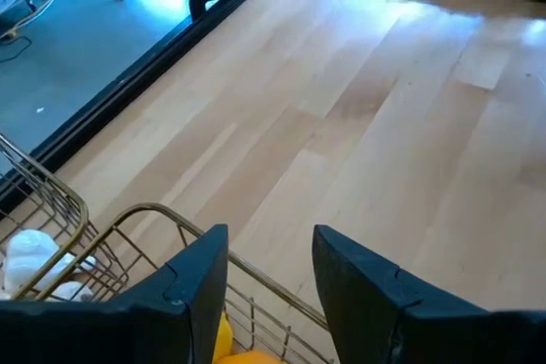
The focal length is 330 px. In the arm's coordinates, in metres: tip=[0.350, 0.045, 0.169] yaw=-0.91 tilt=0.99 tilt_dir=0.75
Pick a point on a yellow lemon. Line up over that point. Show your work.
Yellow lemon: at (225, 337)
Going straight down, the gripper lands at: (270, 297)
Gap right in the image: about -0.035 m
Gap up in the image: about 0.002 m
Image right, in the arm's axes = (cos(yaw), sin(yaw)) = (cos(-0.91), sin(-0.91)) = (0.614, -0.790)
Image up, in the arm's axes = (-sin(yaw), cos(yaw)) = (0.790, 0.614)
Move = gap right * image right + gap up * image up = -0.035 * (0.614, -0.790) + 0.002 * (0.790, 0.614) = (-0.020, 0.029) m
New position = tip + move = (0.350, 0.045) + (-0.020, 0.029) = (0.330, 0.074) m
Length of the move = sqrt((-0.020)^2 + 0.029^2) = 0.035 m
Already lined up (within 0.02 m)? 0.035 >= 0.02, so no
